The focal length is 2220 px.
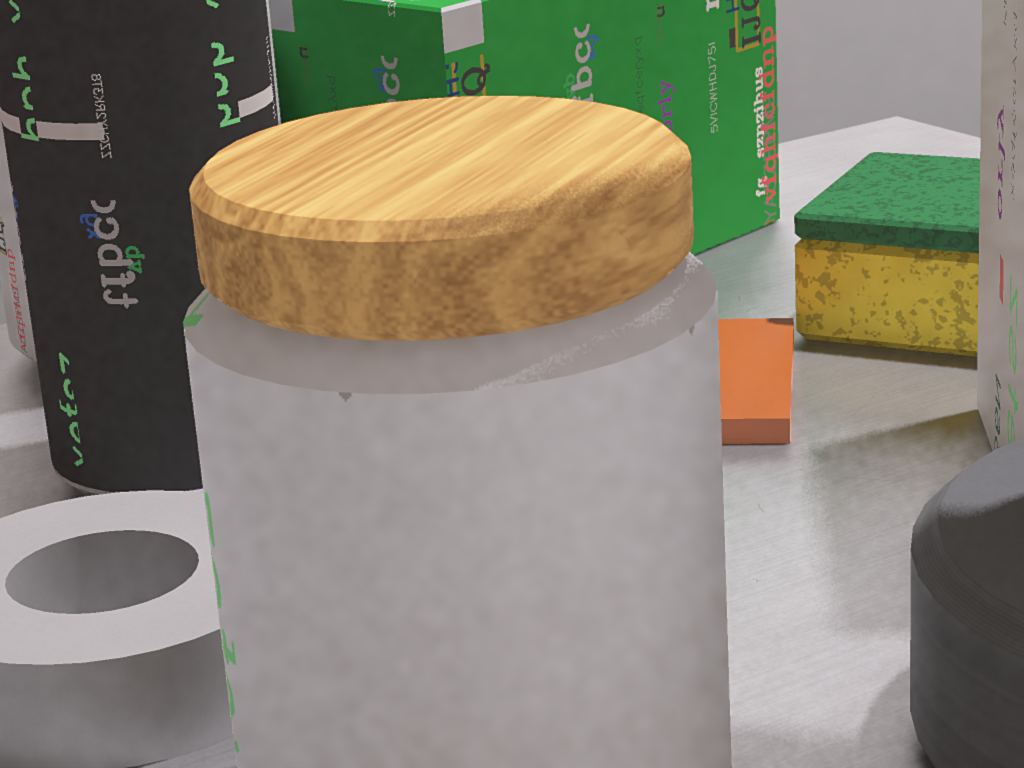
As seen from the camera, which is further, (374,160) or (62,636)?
(62,636)

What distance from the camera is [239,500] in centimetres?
28.2

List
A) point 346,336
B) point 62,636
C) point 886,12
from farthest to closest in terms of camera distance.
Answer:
point 886,12 > point 62,636 > point 346,336

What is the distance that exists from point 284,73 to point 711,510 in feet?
0.87

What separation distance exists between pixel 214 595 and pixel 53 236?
0.318 ft

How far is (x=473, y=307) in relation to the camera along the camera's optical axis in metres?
0.26

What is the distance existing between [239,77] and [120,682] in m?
0.13

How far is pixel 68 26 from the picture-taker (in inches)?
15.83

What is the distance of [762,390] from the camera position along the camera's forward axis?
0.46m

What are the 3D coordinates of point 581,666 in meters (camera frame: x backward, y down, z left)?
(-0.279, 0.036, -0.009)

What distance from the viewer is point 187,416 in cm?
42.9

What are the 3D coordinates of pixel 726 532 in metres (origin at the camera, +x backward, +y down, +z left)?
(-0.413, 0.028, -0.040)

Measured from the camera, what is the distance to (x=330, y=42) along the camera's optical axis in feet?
1.69

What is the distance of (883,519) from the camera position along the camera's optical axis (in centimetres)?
41.4

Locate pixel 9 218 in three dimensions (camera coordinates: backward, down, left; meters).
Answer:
(-0.500, -0.037, 0.113)

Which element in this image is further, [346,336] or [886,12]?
[886,12]

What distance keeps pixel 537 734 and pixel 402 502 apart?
0.04 meters

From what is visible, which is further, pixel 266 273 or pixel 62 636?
pixel 62 636

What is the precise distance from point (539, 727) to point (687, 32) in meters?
0.30

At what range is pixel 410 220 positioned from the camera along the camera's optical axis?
0.26 meters

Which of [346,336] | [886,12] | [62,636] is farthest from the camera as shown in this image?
[886,12]

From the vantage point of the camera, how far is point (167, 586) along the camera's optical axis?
0.39 meters

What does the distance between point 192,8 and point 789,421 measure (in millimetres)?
144
